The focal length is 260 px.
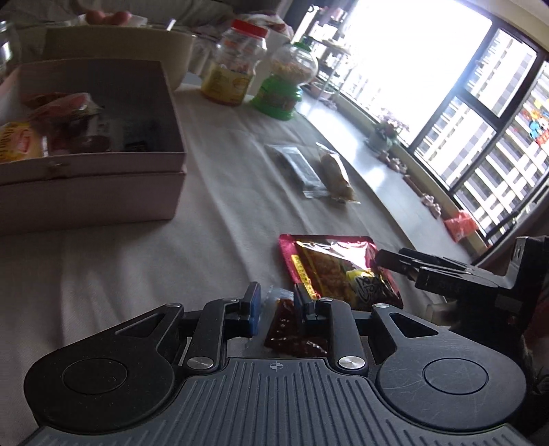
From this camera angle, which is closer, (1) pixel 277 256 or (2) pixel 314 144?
(1) pixel 277 256

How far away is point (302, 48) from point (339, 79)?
3190 millimetres

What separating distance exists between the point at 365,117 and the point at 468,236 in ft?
5.887

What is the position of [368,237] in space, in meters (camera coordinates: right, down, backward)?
(0.113, 0.012, -0.298)

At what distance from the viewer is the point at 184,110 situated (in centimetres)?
32.1

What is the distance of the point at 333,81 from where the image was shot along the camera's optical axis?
3045mm

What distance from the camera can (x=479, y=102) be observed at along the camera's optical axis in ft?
5.740

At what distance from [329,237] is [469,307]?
0.162 metres

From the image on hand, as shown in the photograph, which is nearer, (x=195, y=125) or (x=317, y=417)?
(x=317, y=417)

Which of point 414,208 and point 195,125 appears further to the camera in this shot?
point 414,208

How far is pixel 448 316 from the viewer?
0.712ft

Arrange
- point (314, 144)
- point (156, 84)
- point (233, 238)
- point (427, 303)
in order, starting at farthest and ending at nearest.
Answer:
point (314, 144), point (427, 303), point (156, 84), point (233, 238)

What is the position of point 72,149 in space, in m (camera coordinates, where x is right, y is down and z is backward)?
(-0.176, -0.068, -0.164)

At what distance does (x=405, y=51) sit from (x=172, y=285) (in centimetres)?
328.2

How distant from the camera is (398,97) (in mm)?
2471

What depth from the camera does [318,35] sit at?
2.848 m

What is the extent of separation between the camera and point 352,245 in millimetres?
263

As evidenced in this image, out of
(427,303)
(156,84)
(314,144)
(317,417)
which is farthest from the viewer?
(314,144)

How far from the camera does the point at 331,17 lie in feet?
7.462

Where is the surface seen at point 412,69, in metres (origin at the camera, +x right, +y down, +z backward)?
(1.568, -1.801, -2.203)

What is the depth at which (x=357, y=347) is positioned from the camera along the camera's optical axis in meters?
0.068

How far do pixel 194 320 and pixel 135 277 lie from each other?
0.092 meters

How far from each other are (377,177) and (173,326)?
2.227 meters
